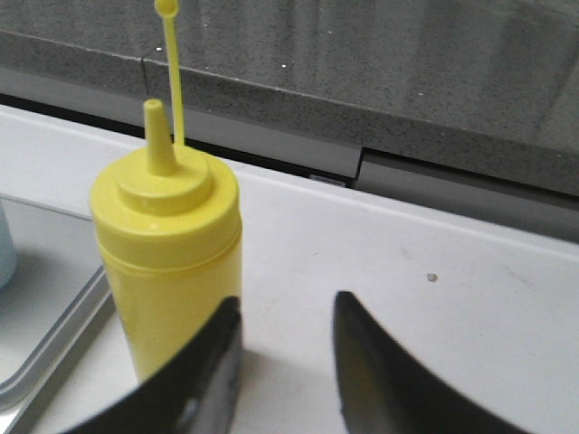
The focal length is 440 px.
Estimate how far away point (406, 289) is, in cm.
36.3
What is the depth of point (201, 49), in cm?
45.9
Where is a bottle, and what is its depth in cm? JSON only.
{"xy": [166, 201], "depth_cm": 16.7}
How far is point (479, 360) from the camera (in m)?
0.320
